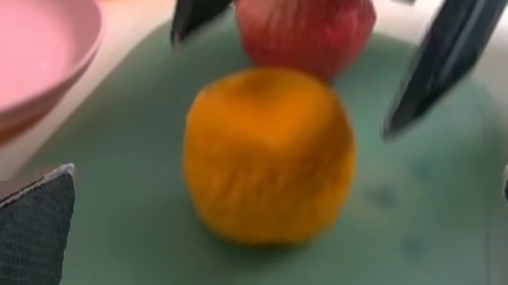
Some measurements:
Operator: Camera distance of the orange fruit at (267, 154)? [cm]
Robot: Maybe 21.1 centimeters.
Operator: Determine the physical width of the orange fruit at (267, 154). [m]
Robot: Around 0.064 meters across.
